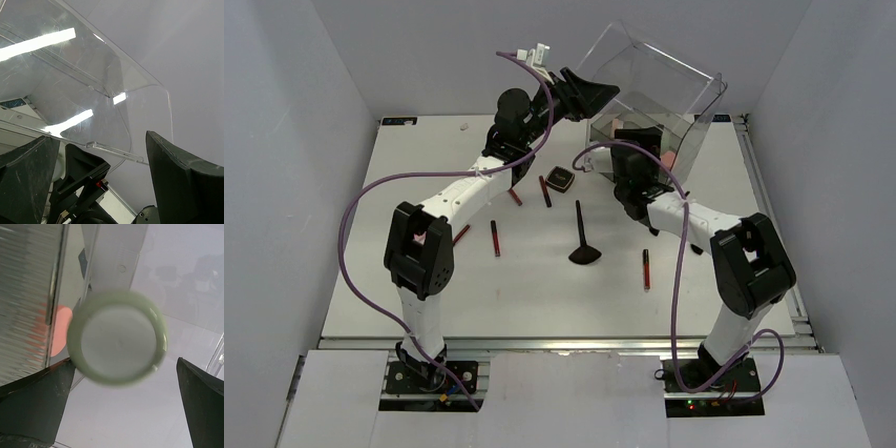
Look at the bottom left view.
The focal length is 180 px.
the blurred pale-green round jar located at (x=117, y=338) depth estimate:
14 centimetres
